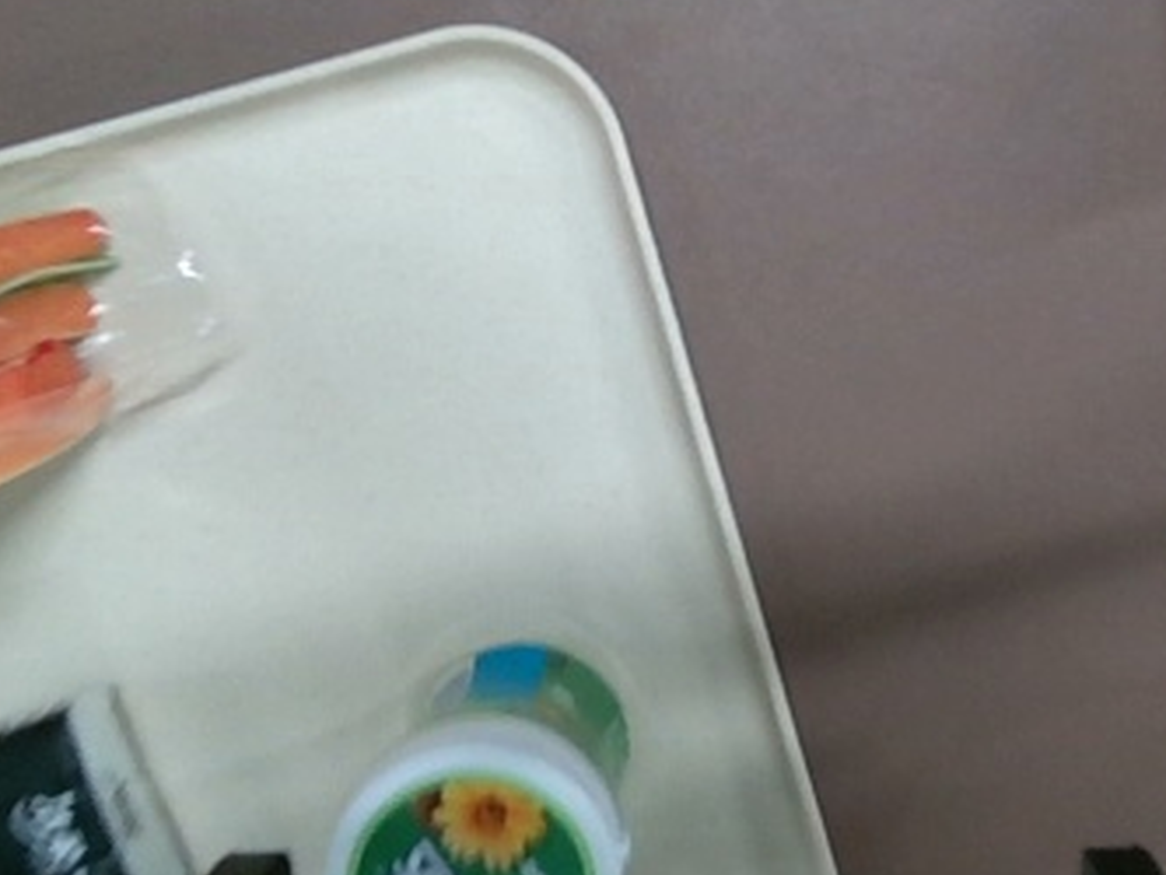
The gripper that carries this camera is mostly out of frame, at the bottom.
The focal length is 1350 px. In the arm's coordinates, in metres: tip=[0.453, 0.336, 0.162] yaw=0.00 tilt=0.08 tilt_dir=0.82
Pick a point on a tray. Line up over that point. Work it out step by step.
Tray: at (439, 453)
Going straight down, the gripper lands at: (709, 574)
Offset right in the image: about -0.063 m
Offset up in the image: about 0.031 m
Image right, in the arm's axes = (cos(yaw), sin(yaw)) = (cos(0.00), sin(0.00)) = (1.000, 0.000)
Image up, in the arm's axes = (-sin(yaw), cos(yaw)) = (0.000, 1.000)
Move = offset right * image right + offset up * image up = -0.063 * (1.000, 0.000) + 0.031 * (0.000, 1.000) = (-0.063, 0.031) m
New position = tip + move = (0.453, 0.336) + (-0.063, 0.031) = (0.390, 0.367) m
Distance to move = sqrt((-0.063)^2 + 0.031^2) = 0.070 m
Lined up already (within 0.02 m)? 0.070 >= 0.02, so no
